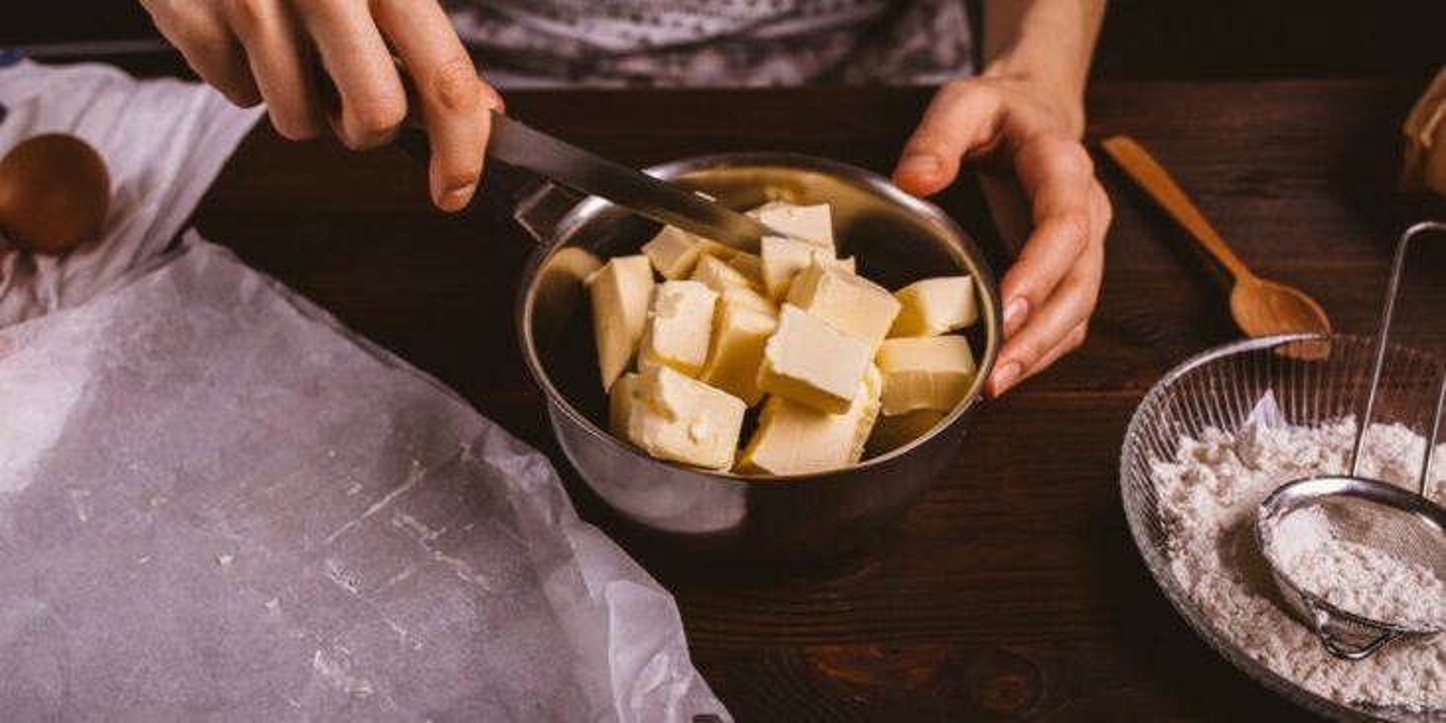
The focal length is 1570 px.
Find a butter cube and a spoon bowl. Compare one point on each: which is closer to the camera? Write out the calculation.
Butter cube: at (619, 313), depth ≈ 58.0 cm
Spoon bowl: at (1275, 309), depth ≈ 67.6 cm
Compare the depths: 58.0 < 67.6
Answer: butter cube
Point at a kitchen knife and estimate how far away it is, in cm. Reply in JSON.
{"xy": [603, 182], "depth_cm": 57.3}
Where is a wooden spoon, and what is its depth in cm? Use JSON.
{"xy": [1249, 287], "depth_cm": 68.5}
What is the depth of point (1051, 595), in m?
0.567
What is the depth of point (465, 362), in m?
0.658
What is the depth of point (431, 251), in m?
0.716
